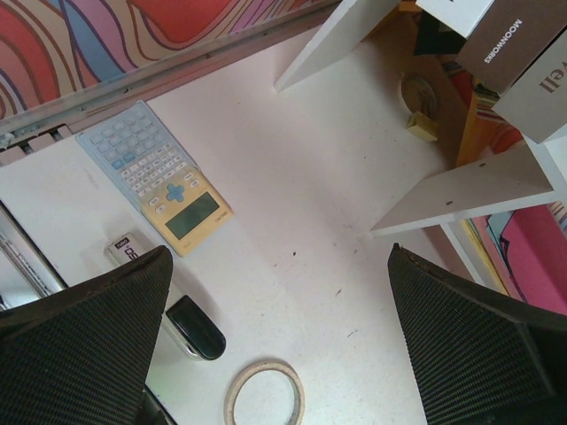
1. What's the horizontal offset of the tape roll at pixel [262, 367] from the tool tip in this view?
2.2 centimetres left
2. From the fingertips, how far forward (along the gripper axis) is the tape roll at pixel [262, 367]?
3.3 centimetres
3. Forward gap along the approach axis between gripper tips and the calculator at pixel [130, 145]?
20.4 centimetres
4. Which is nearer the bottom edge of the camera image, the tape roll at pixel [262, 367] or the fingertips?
The tape roll at pixel [262, 367]
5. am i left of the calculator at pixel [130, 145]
No
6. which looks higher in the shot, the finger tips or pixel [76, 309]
The finger tips
